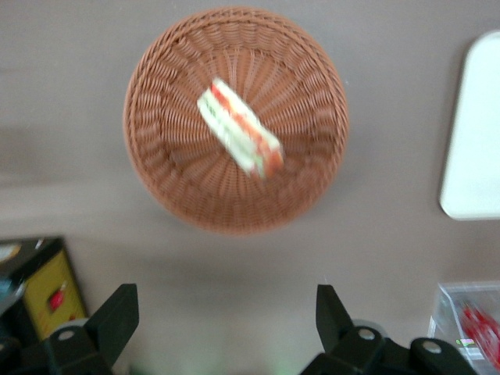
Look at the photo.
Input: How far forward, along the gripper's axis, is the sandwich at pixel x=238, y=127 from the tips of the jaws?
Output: 0.208 m
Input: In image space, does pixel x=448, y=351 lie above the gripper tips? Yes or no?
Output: No
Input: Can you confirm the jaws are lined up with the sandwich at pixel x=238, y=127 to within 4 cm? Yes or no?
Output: No
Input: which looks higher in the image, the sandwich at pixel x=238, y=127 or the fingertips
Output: The sandwich at pixel x=238, y=127
